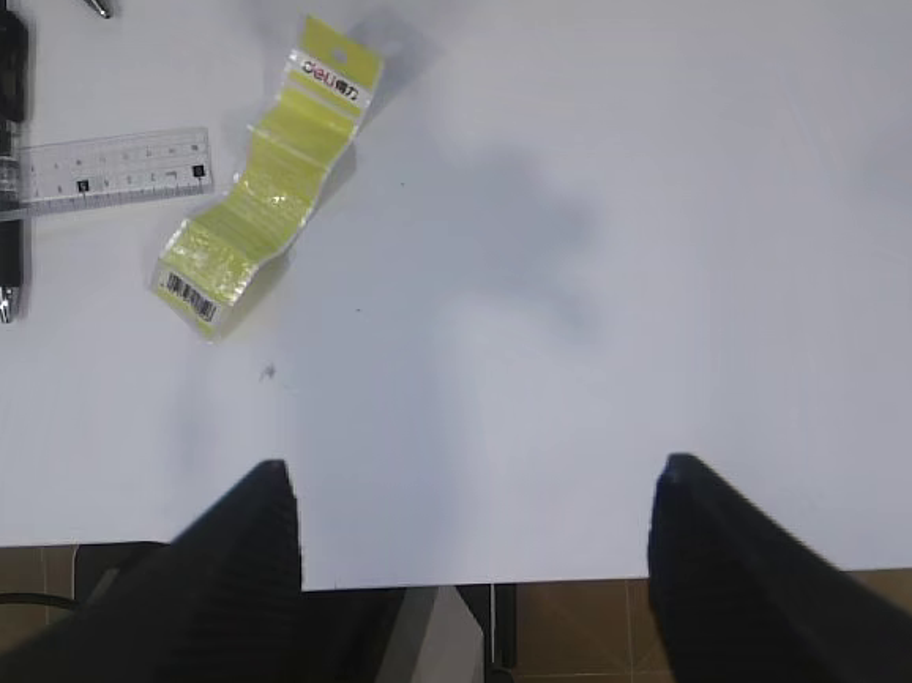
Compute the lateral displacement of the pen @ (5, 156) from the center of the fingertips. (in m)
0.200 meters left
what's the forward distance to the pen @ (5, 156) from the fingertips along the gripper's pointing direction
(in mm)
249 millimeters
